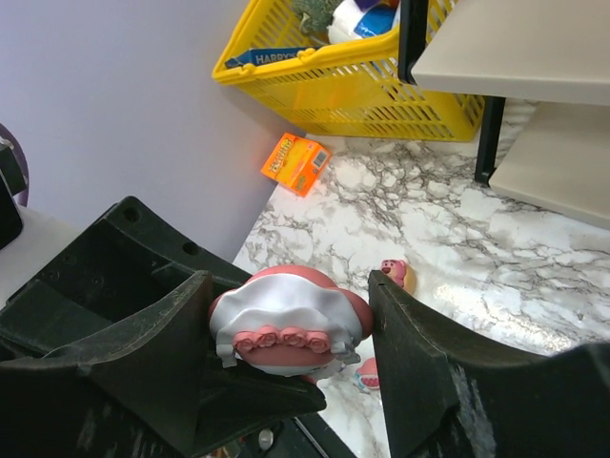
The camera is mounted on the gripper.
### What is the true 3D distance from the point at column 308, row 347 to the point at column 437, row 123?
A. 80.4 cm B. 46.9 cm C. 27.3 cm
B.

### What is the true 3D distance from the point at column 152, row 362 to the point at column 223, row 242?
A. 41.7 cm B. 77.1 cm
B.

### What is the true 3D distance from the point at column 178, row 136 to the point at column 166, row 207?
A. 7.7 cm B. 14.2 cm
B.

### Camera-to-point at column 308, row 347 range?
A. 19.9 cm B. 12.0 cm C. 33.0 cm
B.

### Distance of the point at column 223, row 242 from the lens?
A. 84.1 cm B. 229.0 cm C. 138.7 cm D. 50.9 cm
A.

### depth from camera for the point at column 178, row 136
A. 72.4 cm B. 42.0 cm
A.

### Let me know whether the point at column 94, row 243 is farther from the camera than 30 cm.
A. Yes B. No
B.

